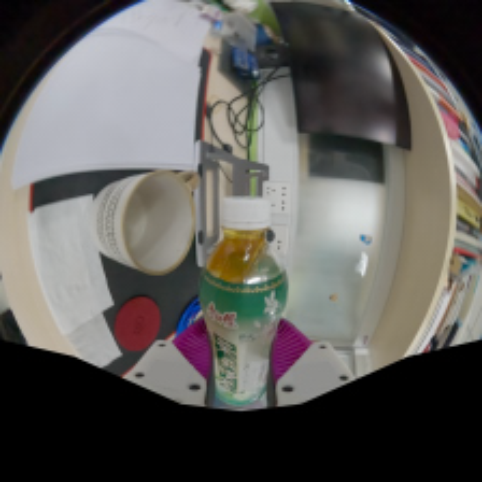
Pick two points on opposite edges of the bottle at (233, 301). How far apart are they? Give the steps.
Physical span ~ 4.6 cm
Endpoints: (201, 301), (285, 301)
Apparent span = 285 - 201 = 84 px
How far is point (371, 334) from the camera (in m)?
0.452
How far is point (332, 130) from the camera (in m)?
0.351
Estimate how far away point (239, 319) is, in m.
0.091
